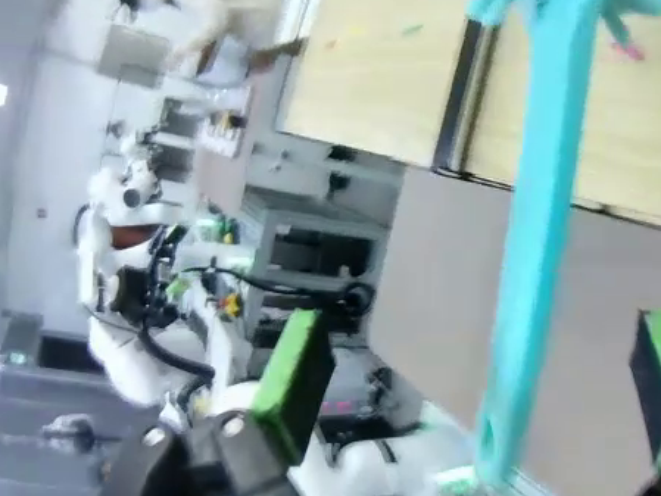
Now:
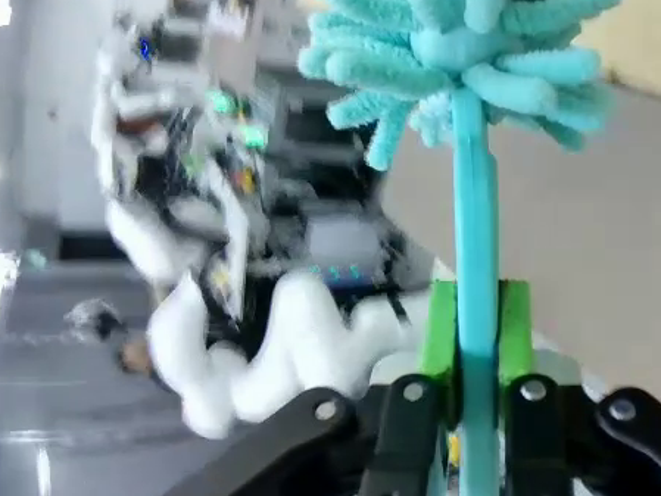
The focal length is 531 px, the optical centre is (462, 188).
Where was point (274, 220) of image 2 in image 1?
[256, 347]
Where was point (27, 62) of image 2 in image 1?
[19, 158]
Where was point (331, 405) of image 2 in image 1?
on the gripper
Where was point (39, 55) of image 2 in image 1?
[31, 153]
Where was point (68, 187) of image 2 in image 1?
[52, 290]
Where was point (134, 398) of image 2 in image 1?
out of view
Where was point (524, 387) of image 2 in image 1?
on the gripper
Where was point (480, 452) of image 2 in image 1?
out of view
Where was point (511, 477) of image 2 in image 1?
on the gripper
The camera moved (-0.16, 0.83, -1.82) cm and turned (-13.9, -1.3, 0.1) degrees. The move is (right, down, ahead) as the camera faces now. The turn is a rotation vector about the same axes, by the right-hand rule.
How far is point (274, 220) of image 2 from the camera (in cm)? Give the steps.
In image 1: (256, 347)
Lens distortion: too large to triangulate
Estimated depth ~ 241.1 cm
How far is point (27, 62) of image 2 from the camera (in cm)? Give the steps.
In image 1: (19, 158)
Lens distortion: too large to triangulate
Estimated depth ~ 447.9 cm
